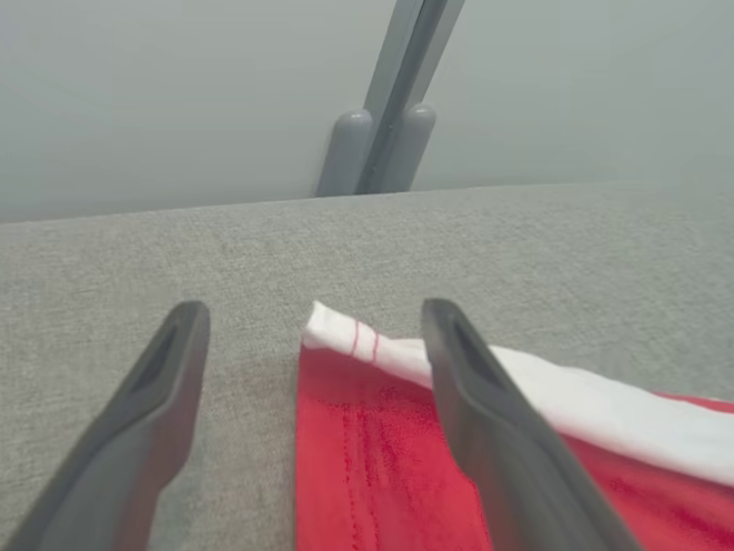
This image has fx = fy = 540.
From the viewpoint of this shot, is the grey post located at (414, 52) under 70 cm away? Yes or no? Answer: yes
